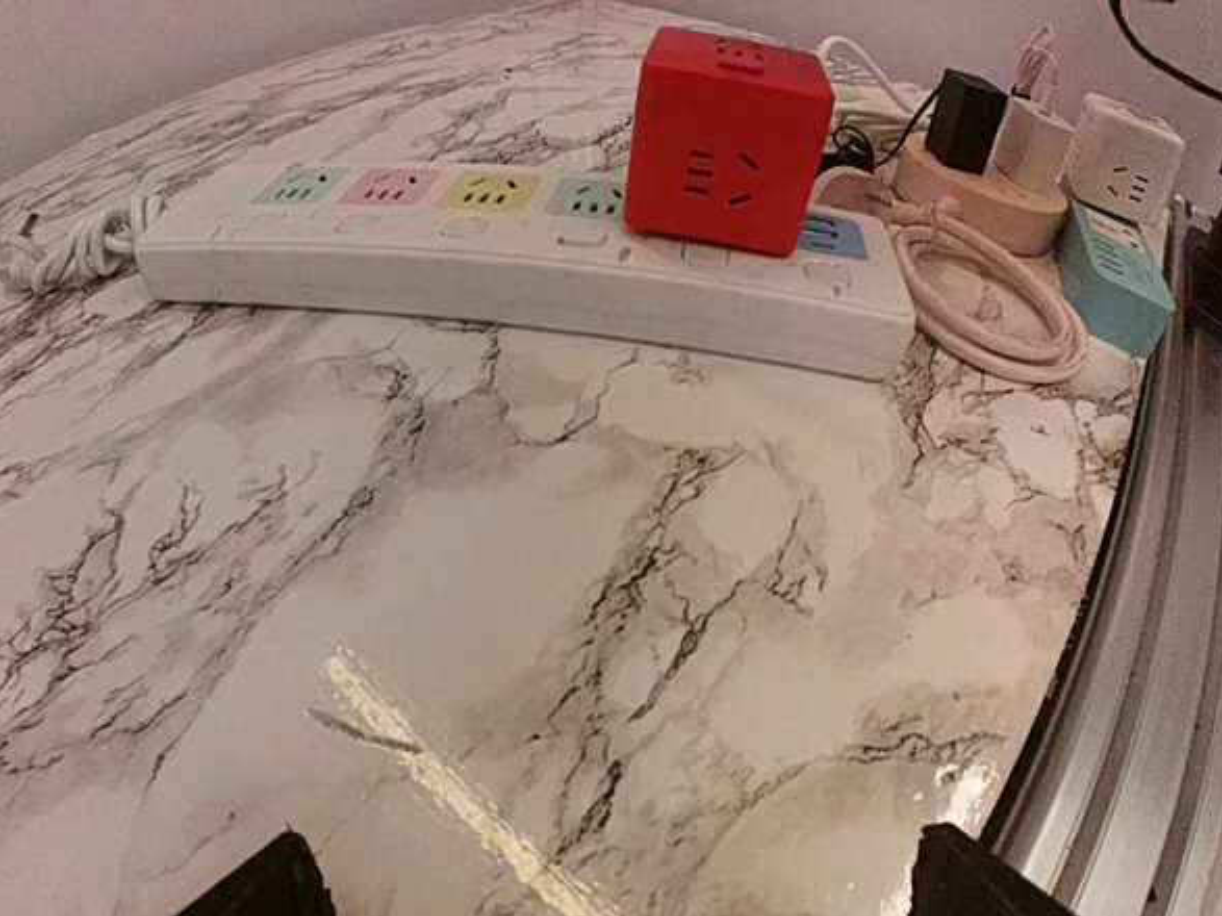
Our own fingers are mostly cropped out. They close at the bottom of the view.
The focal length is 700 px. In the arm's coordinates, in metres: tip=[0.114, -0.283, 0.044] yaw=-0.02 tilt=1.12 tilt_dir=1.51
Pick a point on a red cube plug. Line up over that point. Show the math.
Red cube plug: at (733, 113)
Where the gripper would land: (603, 913)
Offset right in the image ~ 0.033 m
Offset up in the image ~ 0.188 m
Image right, in the arm's axes = (cos(yaw), sin(yaw)) = (cos(-0.02), sin(-0.02)) = (1.000, -0.020)
Image up, in the arm's axes = (-sin(yaw), cos(yaw)) = (0.020, 1.000)
Move = offset right * image right + offset up * image up = 0.033 * (1.000, -0.020) + 0.188 * (0.020, 1.000) = (0.037, 0.187) m
New position = tip + move = (0.114, -0.283) + (0.037, 0.187) = (0.151, -0.096) m
Distance to move = sqrt(0.037**2 + 0.187**2) = 0.191 m
Lined up already (within 0.02 m)? 0.191 >= 0.02, so no
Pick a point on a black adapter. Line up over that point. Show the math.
Black adapter: at (969, 109)
Where the gripper would land: (603, 913)
Offset right in the image ~ 0.182 m
Offset up in the image ~ 0.321 m
Image right, in the arm's axes = (cos(yaw), sin(yaw)) = (cos(-0.02), sin(-0.02)) = (1.000, -0.020)
Image up, in the arm's axes = (-sin(yaw), cos(yaw)) = (0.020, 1.000)
Move = offset right * image right + offset up * image up = 0.182 * (1.000, -0.020) + 0.321 * (0.020, 1.000) = (0.188, 0.317) m
New position = tip + move = (0.114, -0.283) + (0.188, 0.317) = (0.302, 0.034) m
Distance to move = sqrt(0.188**2 + 0.317**2) = 0.369 m
Lined up already (within 0.02 m)? 0.369 >= 0.02, so no
